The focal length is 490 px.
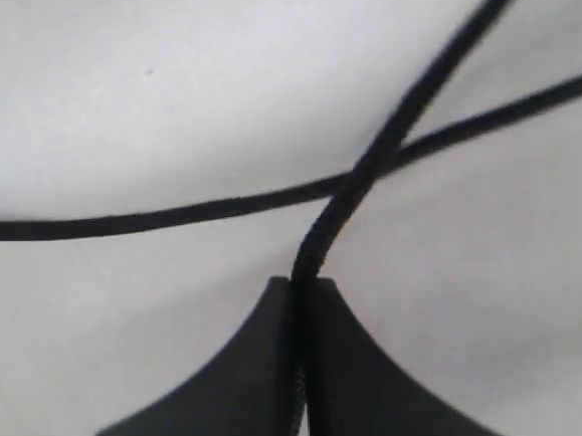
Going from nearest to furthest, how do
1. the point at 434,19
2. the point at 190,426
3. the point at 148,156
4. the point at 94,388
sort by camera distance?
the point at 190,426
the point at 434,19
the point at 148,156
the point at 94,388

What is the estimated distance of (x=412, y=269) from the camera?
17.8 cm

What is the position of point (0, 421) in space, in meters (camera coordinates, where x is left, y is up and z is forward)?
(0.119, -0.083, 0.209)

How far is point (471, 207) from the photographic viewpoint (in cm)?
17.1

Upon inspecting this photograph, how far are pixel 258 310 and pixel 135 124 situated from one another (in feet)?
0.332

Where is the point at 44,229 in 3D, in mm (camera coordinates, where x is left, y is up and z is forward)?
(91, -4, 185)

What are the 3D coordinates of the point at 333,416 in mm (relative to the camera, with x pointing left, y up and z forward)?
(-5, -25, 65)

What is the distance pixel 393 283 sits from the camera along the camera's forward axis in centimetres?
18.0

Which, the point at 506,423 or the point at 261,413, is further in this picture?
the point at 506,423

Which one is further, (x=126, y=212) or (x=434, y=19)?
(x=126, y=212)

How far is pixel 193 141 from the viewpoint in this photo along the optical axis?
17.2cm

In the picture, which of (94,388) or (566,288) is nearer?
(566,288)

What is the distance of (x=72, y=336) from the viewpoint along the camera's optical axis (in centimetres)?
19.6

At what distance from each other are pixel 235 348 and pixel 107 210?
115mm

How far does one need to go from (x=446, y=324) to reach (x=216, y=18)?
0.134 meters

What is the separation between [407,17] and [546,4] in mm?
41

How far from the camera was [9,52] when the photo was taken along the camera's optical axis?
168 millimetres

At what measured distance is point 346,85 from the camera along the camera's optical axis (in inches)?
6.39

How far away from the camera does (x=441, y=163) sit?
0.167 meters

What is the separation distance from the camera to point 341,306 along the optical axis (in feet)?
0.333

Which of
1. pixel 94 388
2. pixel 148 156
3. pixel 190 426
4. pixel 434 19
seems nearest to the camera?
pixel 190 426

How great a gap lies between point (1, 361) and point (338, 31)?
7.11 inches

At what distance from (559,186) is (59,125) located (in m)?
0.172
